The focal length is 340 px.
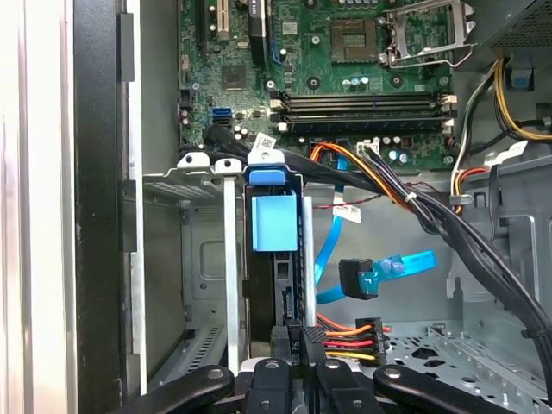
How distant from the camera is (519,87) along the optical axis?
316 millimetres

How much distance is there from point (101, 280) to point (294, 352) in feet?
0.291

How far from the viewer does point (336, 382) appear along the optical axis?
0.101 meters

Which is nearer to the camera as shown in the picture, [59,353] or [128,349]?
[128,349]

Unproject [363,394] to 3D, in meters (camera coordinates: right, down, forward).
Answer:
(0.024, 0.050, 0.092)

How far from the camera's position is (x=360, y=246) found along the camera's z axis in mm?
319

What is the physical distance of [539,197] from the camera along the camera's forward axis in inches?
8.23

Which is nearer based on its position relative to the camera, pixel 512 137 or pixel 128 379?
pixel 128 379

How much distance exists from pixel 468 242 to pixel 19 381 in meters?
0.393

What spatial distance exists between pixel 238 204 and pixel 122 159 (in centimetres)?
5.6

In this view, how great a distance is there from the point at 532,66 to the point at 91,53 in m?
0.366

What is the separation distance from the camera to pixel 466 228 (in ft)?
0.749

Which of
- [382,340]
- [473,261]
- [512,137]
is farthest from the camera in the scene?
[512,137]

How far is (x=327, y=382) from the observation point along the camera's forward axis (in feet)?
0.333

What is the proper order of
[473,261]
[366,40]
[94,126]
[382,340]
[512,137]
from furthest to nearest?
[366,40], [512,137], [473,261], [382,340], [94,126]

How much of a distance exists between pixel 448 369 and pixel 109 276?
22.8 cm

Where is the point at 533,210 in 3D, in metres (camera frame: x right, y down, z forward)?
(0.165, -0.001, 0.215)

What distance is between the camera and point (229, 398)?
10.0 centimetres

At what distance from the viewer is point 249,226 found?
0.538 feet

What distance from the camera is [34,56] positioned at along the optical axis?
1.067ft

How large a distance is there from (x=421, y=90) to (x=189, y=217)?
24.0 centimetres

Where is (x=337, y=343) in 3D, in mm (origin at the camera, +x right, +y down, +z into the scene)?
(31, 65, 166)

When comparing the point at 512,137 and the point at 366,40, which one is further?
the point at 366,40
